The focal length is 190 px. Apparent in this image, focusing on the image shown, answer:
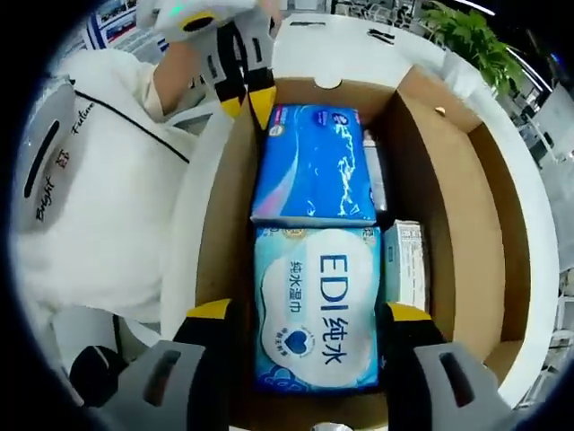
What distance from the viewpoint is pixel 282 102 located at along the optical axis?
7.04 inches

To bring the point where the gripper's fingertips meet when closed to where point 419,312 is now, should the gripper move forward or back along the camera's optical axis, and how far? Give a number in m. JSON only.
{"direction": "back", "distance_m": 0.045}

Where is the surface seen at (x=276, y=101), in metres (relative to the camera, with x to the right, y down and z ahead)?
(-0.028, -0.129, 0.176)

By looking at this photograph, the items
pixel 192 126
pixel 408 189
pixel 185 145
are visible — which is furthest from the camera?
pixel 192 126

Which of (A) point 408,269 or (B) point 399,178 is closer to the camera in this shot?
(A) point 408,269

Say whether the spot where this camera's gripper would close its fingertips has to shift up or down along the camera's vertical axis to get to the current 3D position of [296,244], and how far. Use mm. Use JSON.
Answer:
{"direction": "up", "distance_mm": 38}

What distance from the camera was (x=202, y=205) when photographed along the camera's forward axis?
0.20 metres

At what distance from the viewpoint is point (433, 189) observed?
11.8 cm

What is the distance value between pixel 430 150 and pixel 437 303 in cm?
12.1

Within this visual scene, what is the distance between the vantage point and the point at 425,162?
0.414ft

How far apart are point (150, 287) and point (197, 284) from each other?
0.574ft

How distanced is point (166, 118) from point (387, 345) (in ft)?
1.56

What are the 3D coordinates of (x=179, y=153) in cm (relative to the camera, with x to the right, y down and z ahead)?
(-18.3, -9.8, 22.8)

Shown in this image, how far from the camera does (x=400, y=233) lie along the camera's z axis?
0.420 ft

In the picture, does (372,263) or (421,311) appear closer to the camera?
(421,311)

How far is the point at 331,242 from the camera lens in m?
0.13

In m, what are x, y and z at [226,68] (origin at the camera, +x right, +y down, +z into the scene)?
(-0.069, -0.138, 0.121)

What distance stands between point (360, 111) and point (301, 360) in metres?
0.25

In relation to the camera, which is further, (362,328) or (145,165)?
(145,165)

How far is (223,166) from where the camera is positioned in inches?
4.66

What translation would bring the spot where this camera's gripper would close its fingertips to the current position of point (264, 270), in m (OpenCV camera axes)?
(-0.038, -0.019, 0.000)

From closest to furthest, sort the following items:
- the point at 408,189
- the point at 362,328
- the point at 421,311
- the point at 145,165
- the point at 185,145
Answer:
1. the point at 421,311
2. the point at 362,328
3. the point at 408,189
4. the point at 145,165
5. the point at 185,145

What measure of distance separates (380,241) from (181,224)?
215mm

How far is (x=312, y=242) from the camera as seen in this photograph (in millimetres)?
127

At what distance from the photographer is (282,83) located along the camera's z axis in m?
0.16

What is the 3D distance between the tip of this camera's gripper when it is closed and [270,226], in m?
0.06

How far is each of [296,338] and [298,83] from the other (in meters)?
0.22
